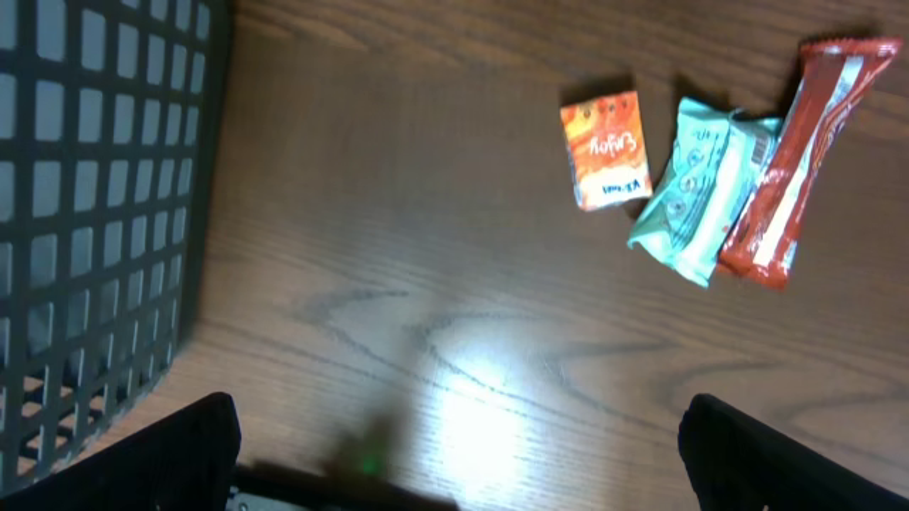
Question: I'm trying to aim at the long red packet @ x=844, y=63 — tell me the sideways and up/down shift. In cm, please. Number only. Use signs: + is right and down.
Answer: 25.4, -5.4

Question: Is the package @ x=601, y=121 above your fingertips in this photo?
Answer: yes

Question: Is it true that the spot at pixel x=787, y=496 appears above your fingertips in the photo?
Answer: no

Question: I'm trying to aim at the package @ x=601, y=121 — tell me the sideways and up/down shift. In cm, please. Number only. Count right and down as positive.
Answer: 9.8, -1.6

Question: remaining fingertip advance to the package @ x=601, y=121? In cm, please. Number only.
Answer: 25.3

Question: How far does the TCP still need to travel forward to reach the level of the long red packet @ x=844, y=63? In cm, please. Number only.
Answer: 25.5

